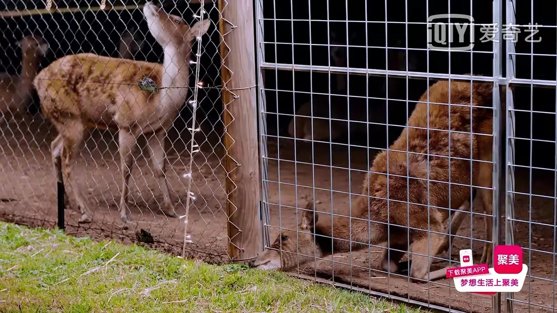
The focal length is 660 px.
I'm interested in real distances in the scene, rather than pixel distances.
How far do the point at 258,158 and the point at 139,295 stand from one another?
114 cm

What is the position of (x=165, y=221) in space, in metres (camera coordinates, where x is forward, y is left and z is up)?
(5.86, 1.00, -0.58)

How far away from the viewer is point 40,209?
20.7 ft

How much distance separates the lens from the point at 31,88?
33.8 feet

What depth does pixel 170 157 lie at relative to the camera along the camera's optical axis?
843 centimetres

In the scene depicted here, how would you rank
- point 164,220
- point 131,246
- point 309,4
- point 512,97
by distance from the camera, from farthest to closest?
point 164,220, point 131,246, point 309,4, point 512,97

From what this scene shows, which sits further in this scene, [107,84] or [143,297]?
[107,84]

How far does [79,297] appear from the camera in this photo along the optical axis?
155 inches

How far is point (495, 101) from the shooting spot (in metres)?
3.31

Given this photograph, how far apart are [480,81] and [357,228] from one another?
1.49 metres

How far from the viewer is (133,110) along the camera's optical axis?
19.4 ft

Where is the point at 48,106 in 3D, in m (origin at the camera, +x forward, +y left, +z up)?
(6.10, 2.11, 0.46)

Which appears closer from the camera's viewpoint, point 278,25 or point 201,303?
point 201,303

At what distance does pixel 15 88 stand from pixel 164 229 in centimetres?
551

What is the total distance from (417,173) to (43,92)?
3596 millimetres

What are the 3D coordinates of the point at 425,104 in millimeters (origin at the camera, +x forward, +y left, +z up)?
(4598, -1020, 361)

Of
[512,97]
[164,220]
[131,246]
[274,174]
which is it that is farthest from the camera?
[274,174]

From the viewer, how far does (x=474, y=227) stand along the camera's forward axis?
5.56m

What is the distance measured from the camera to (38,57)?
10.6 metres

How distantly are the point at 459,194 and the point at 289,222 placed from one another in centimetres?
170

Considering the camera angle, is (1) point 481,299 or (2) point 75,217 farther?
(2) point 75,217

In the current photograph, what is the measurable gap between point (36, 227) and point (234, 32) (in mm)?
2499

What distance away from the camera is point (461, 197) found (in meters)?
4.66
